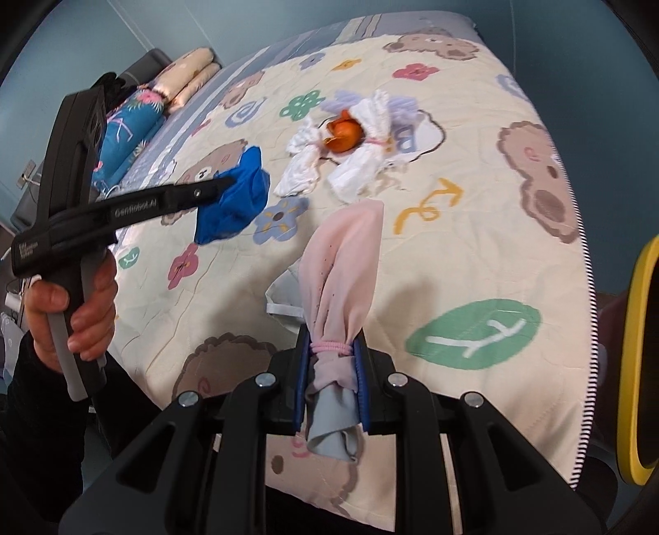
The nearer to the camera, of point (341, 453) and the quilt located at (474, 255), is point (341, 453).
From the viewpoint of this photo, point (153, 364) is 9.9 inches away.
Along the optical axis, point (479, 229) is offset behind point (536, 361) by 2.6 inches.
